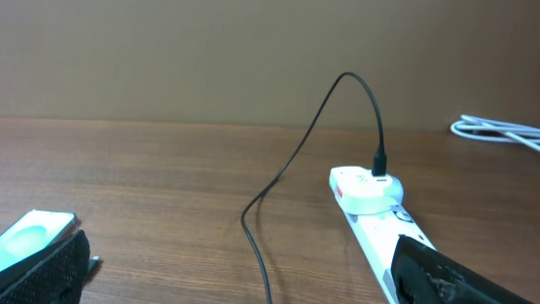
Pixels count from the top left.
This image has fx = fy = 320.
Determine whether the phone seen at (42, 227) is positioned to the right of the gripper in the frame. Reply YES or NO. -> NO
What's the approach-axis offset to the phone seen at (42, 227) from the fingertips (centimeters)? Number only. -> 21.3
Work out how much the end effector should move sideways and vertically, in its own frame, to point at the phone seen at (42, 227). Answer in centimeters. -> left: 23.3, then down: 17.9
